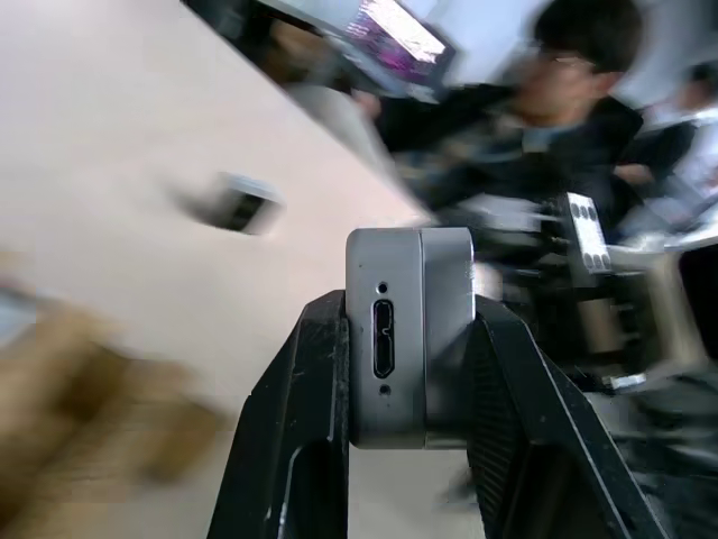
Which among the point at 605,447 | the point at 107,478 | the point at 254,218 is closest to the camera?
the point at 605,447

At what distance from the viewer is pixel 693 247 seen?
0.506 ft

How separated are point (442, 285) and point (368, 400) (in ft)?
0.083

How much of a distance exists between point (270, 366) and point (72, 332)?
0.139 metres

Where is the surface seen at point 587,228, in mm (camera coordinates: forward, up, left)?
(178, 17, -92)

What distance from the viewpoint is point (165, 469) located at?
0.631 feet

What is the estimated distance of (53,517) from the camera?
0.424 feet

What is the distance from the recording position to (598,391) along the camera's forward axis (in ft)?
0.530

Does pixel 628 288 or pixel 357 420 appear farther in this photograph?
pixel 628 288

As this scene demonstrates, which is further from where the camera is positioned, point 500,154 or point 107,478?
point 500,154

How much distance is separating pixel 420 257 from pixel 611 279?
0.383 ft

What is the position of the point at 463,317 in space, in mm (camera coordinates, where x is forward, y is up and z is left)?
(83, -9, -20)

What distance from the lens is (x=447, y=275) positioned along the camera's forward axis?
3.35 inches

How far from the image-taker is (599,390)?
0.161m

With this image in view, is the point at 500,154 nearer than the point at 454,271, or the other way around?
the point at 454,271

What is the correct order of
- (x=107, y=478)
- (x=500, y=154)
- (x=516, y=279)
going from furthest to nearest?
1. (x=500, y=154)
2. (x=516, y=279)
3. (x=107, y=478)

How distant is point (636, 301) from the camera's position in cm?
16.4

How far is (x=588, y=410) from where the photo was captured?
6.3 centimetres

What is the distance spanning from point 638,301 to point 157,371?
0.192m

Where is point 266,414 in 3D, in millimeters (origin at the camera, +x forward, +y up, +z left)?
(63, -21, 13)

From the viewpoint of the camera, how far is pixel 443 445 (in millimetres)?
80

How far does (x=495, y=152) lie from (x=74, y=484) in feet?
3.202

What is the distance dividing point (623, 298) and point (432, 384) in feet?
0.401
